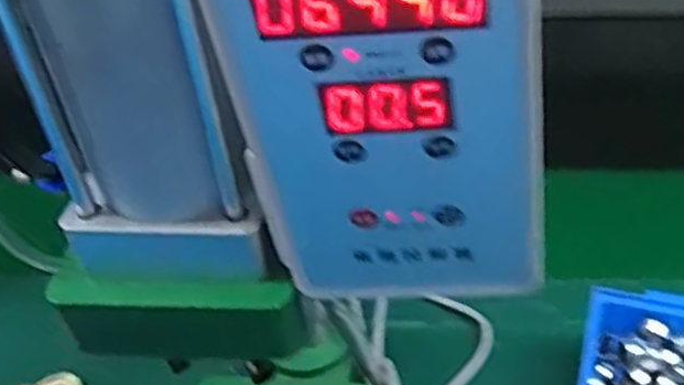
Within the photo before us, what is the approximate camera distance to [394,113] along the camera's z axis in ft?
0.777

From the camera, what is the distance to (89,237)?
30.5 centimetres

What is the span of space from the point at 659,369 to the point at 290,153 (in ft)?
1.113

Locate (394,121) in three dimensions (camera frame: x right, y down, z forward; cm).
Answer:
(1.6, -2.2, 23.9)

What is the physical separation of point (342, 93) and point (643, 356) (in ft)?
1.164

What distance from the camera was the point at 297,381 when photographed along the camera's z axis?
0.540 m

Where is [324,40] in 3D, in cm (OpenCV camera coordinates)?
(-0.5, -4.2, 21.9)

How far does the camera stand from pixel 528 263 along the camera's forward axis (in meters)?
0.279

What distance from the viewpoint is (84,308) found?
0.315 meters

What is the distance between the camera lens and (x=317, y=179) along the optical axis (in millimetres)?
261

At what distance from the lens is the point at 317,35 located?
0.219 meters

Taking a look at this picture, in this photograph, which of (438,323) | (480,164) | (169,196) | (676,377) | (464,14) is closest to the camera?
(464,14)

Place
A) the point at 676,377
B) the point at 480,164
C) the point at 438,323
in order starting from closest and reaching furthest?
the point at 480,164 < the point at 676,377 < the point at 438,323

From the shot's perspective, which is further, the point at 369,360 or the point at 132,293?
the point at 369,360

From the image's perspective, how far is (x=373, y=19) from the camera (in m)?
0.212

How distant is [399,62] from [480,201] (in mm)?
61

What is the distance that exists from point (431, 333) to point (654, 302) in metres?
0.161

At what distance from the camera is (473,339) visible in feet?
1.918

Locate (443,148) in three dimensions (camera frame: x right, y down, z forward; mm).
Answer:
(32, -14, 243)

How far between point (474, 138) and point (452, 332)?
14.75 inches

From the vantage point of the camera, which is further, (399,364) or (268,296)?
(399,364)
